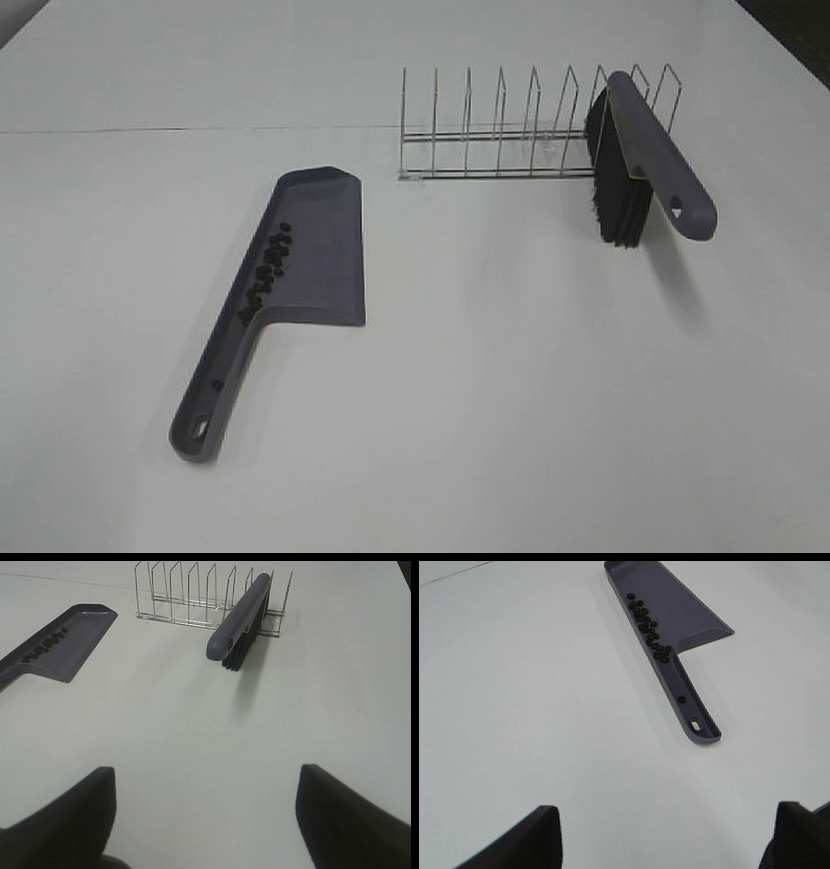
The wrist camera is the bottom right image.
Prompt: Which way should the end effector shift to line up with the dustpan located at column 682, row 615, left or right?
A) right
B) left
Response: A

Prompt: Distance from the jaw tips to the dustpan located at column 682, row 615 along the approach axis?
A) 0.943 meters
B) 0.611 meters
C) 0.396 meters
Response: C

